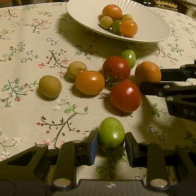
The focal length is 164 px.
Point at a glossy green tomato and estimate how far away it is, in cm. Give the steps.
Pixel: (111, 133)
Edges: (111, 116), (112, 150)
Span in the image = sqrt((112 - 111)^2 + (150 - 116)^2) = 34 px
Physical span: about 3.2 cm
Depth = focal length * physical span / span in the image = 164 * 3.2 / 34 = 15.4 cm
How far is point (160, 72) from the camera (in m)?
0.218
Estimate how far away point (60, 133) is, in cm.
16.6
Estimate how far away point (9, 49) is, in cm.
22.2
